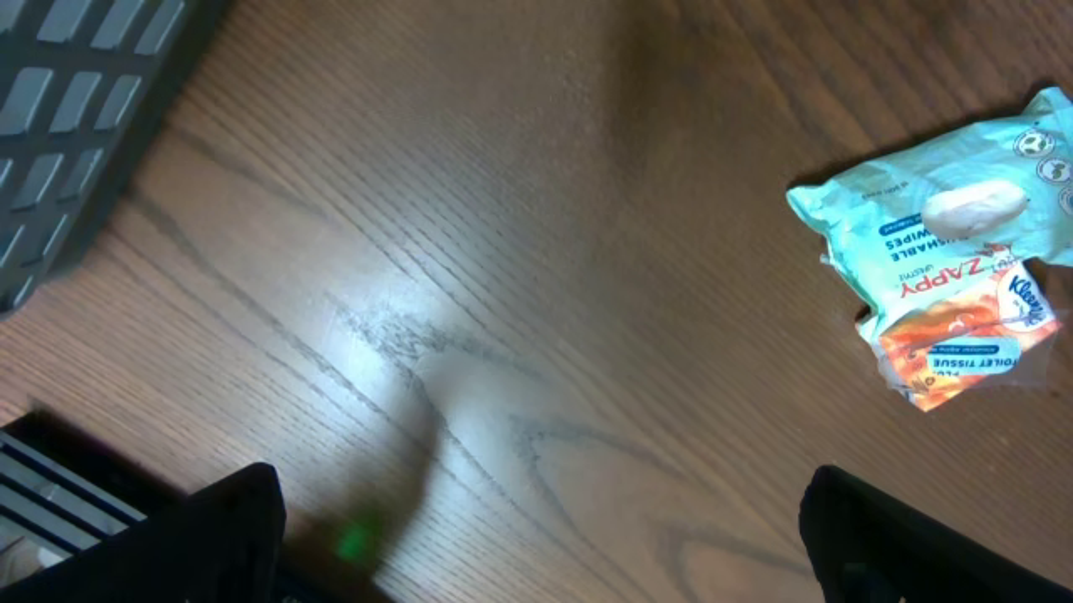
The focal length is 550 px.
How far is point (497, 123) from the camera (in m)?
0.269
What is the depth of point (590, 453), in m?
0.317
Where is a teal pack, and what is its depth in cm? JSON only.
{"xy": [902, 267], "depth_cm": 24.3}
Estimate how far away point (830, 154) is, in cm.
26.8
